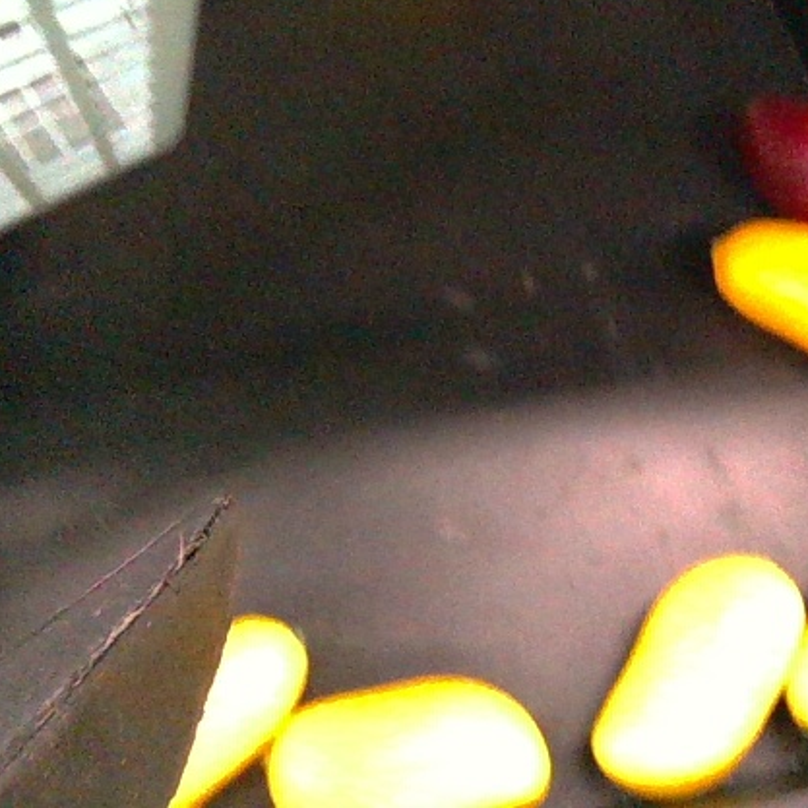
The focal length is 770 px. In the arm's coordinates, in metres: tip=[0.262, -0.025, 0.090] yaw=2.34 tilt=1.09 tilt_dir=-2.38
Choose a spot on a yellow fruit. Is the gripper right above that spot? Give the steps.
Yellow fruit: pixel (700, 683)
Where the gripper would land: (499, 741)
Error right in the image ≈ 0.089 m
Error up in the image ≈ 0.025 m
Image right, in the arm's axes = (cos(yaw), sin(yaw)) = (cos(2.34), sin(2.34)) = (-0.696, 0.718)
Image up, in the arm's axes = (-sin(yaw), cos(yaw)) = (-0.718, -0.696)
Move = error right * image right + error up * image up = 0.089 * (-0.696, 0.718) + 0.025 * (-0.718, -0.696) = (-0.080, 0.047) m
Target = tip + move = (0.262, -0.025) + (-0.080, 0.047) = (0.182, 0.022) m
Length of the move = sqrt((-0.080)^2 + 0.047^2) = 0.093 m
Lined up (within 0.02 m)? 0.093 >= 0.02, so no
